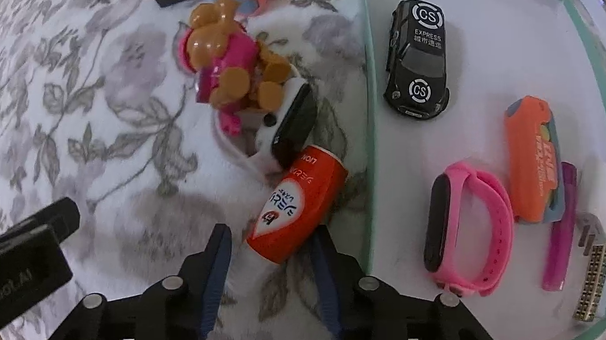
Question: Estimate the distance from the camera to the green-rimmed tray seen at (403, 157). Tell me briefly.
Answer: Roughly 5.0 in from the viewpoint.

Question: Estimate the distance from the camera to the flowered cloth seen at (85, 95). Tell me briefly.
Answer: Roughly 6.9 in from the viewpoint.

Question: Estimate the distance from the camera to the orange bottle seen at (297, 203). Tell me briefly.
Answer: Roughly 4.4 in from the viewpoint.

Question: Determine the physical width of the orange bottle seen at (297, 203). Tell me briefly.
Answer: Just about 0.9 in.

